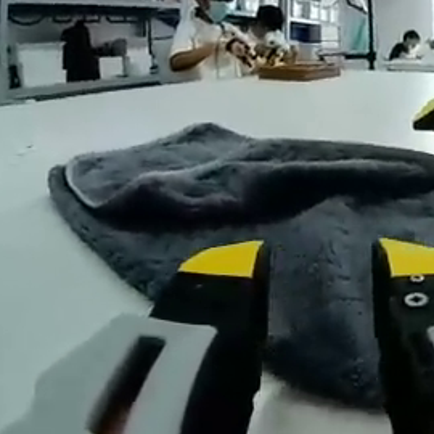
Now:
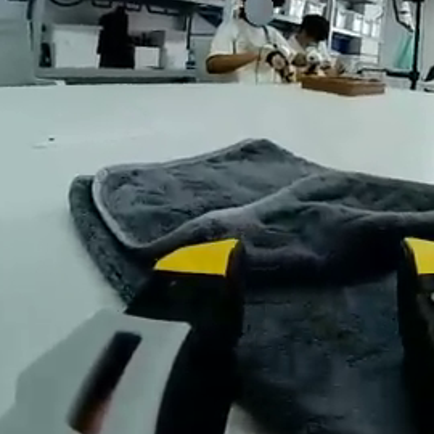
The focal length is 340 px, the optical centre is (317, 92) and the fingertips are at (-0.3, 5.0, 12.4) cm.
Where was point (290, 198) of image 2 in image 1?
[222, 162]
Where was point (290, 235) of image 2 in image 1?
[217, 187]
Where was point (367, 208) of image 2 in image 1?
[281, 162]
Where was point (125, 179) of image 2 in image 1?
[91, 165]
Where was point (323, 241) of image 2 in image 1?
[242, 188]
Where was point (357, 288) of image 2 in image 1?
[268, 225]
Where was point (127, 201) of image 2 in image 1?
[94, 180]
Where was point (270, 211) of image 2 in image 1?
[203, 171]
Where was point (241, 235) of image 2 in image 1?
[176, 186]
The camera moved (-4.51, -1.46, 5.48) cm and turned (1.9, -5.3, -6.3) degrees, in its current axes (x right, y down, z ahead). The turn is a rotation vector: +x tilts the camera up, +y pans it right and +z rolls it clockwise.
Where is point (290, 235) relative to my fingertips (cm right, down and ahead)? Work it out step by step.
Match in image 1: (217, 187)
Lens distortion: too large to triangulate
Estimated depth ≈ 19.1 cm
Right of the camera ≈ -1.6 cm
Down from the camera ≈ 8.6 cm
From the fingertips = (right, down, depth) - fingertips = (-1.6, 8.6, 19.1) - (-0.3, 5.0, 12.4) = (-1.3, 3.6, 6.7) cm
Between the fingers? no
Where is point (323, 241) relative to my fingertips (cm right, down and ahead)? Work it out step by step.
Match in image 1: (242, 188)
Lens distortion: too large to triangulate
Estimated depth ≈ 18.7 cm
Right of the camera ≈ 0.4 cm
Down from the camera ≈ 8.8 cm
From the fingertips = (right, down, depth) - fingertips = (0.4, 8.8, 18.7) - (-0.3, 5.0, 12.4) = (0.7, 3.8, 6.3) cm
Between the fingers? no
